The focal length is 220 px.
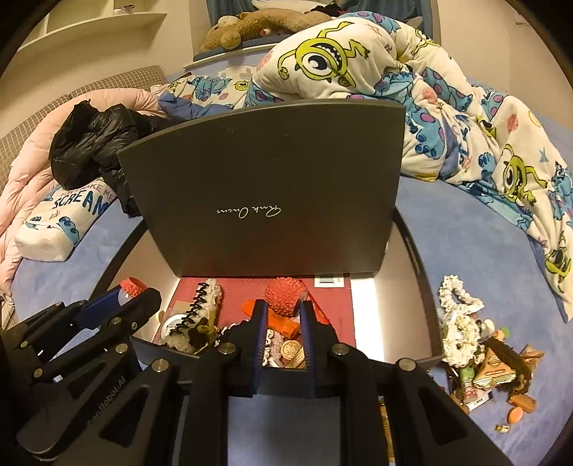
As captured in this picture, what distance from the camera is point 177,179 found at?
0.206 meters

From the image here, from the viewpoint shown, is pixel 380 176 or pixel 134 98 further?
pixel 134 98

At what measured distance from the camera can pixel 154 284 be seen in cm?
27.0

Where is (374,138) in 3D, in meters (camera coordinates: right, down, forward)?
(0.079, -0.094, 0.162)

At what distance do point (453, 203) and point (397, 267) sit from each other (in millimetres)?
383

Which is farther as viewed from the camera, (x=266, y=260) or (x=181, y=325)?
(x=266, y=260)

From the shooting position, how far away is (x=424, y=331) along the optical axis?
0.427ft

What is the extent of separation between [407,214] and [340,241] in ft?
0.797

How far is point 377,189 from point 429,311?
0.123m

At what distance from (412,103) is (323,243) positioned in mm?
544

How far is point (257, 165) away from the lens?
0.191 m

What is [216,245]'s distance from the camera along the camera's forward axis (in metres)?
0.266

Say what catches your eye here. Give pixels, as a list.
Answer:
- red spiky ball (285, 294)

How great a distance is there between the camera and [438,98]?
16.99 inches

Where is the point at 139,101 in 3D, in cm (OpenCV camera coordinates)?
(-75.9, -77.3, 78.1)

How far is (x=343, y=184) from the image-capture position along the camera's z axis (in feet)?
0.643

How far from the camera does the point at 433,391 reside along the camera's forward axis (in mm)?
47
